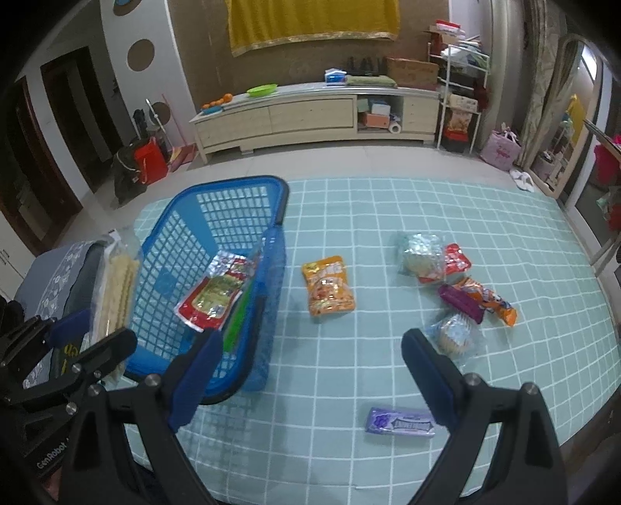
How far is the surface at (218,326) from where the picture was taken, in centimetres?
29.1 cm.
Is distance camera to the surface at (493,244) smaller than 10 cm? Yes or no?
No.
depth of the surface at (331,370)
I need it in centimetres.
26.1 cm.
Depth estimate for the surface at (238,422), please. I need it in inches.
8.9 in.
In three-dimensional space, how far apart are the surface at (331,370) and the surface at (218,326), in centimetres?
15.7 cm.
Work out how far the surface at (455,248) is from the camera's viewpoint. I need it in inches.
13.3 in.
